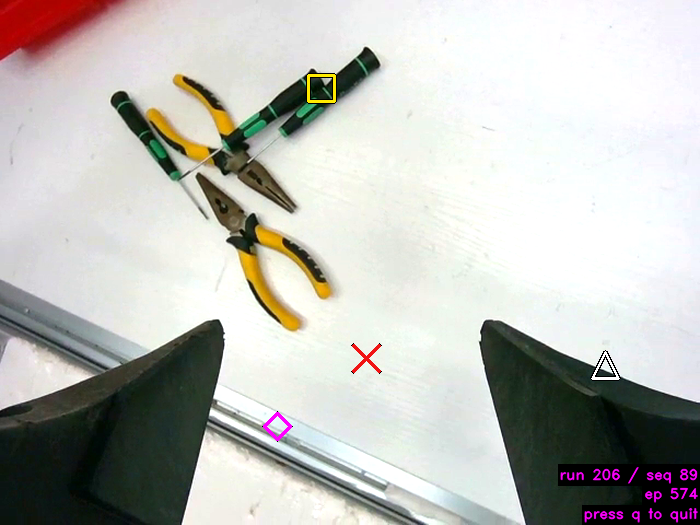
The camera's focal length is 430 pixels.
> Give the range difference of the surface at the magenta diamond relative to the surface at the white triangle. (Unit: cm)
Roughly 5 centimeters
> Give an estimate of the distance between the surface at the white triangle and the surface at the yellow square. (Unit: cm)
Roughly 30 centimeters
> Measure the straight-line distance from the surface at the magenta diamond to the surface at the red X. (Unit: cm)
Roughly 10 centimeters
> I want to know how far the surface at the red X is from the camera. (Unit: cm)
Roughly 34 centimeters
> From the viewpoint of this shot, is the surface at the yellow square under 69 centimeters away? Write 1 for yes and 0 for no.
1
